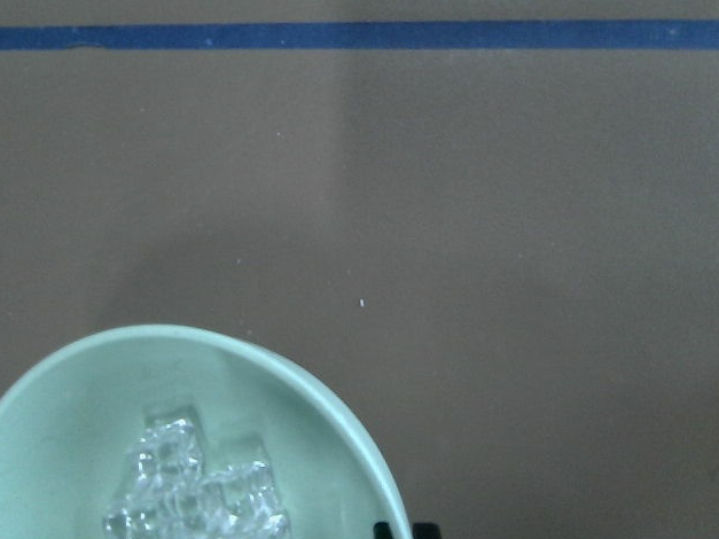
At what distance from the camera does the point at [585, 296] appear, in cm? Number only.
18.7
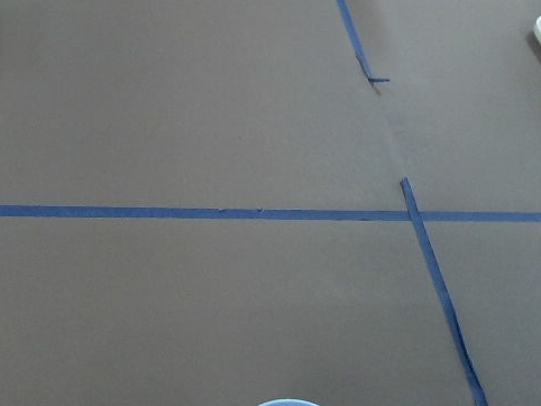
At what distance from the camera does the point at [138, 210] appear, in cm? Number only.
41.1
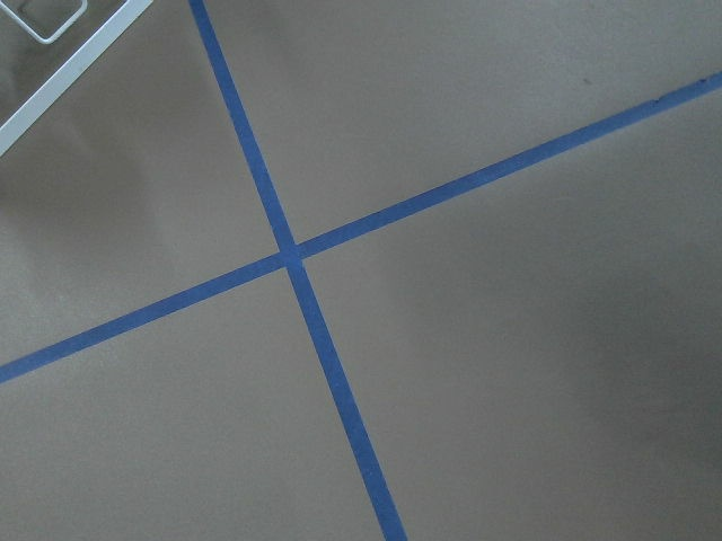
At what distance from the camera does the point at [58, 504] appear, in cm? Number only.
27.6
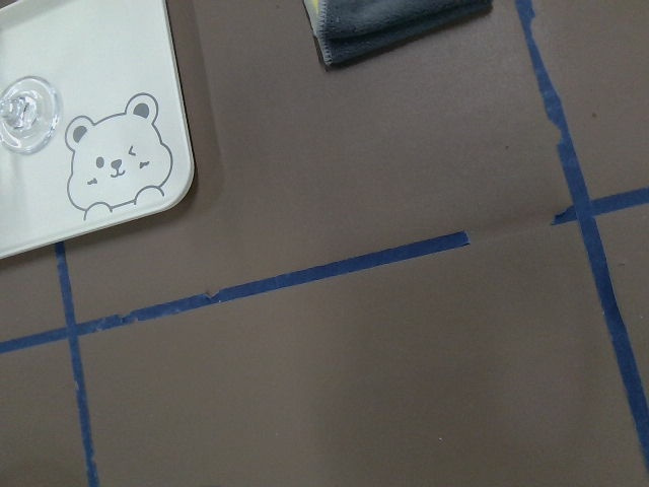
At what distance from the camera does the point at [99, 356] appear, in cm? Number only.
38.0
